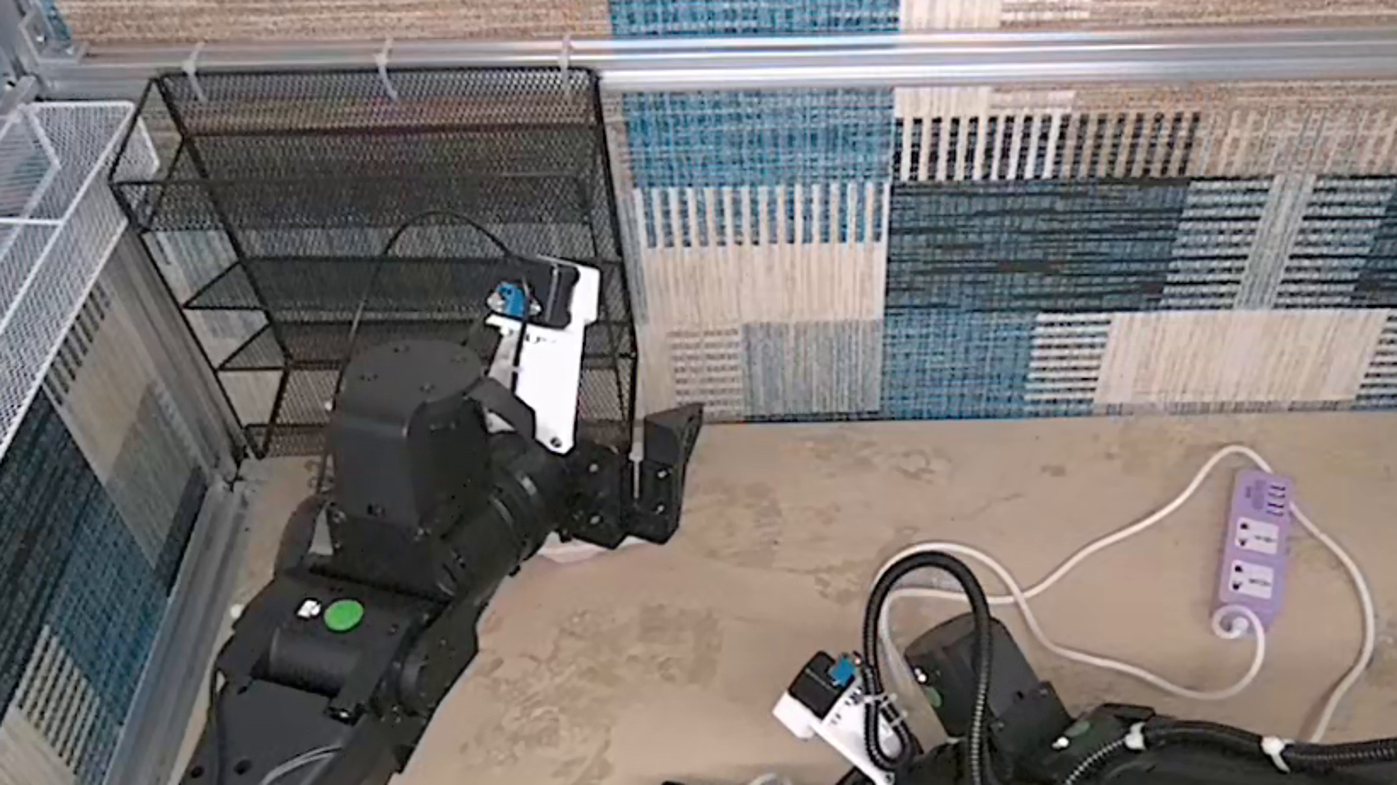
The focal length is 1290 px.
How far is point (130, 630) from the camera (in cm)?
110.8
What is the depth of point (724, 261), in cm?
113.1
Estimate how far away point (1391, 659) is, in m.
1.062
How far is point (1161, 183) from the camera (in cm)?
108.1
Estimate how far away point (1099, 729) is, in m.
0.720
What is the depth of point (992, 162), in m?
1.062
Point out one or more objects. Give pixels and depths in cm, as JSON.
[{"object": "black wire mesh shelf", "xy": [312, 229], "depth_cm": 110.2}]
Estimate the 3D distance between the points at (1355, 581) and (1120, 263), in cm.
34.2
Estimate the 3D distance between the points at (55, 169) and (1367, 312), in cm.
109.0
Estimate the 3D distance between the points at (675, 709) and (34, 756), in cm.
47.6
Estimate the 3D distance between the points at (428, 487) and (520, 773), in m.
0.513
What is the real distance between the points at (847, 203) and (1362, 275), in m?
0.468
